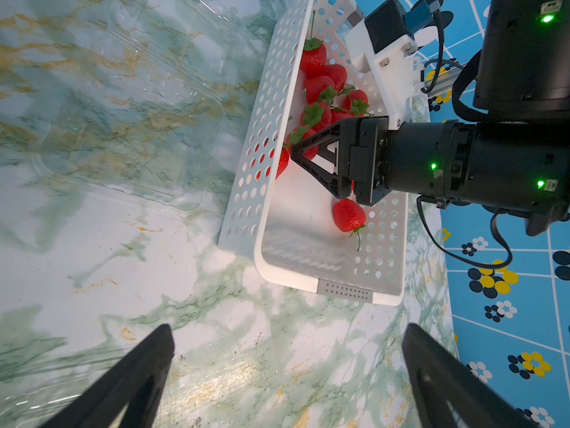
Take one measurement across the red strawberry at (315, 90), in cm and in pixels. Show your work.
Actual size ≈ 3.8 cm
Opposite edges: (305, 90), (335, 90)
Apparent size = 335 - 305 = 30 px
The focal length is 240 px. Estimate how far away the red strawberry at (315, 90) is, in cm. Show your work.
Distance = focal length * actual size / apparent size = 240 * 3.8 / 30 = 30.4 cm
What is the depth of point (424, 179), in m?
0.182
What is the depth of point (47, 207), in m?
0.156
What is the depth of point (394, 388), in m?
0.393
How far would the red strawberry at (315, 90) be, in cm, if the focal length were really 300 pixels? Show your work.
Distance = focal length * actual size / apparent size = 300 * 3.8 / 30 = 38.0 cm
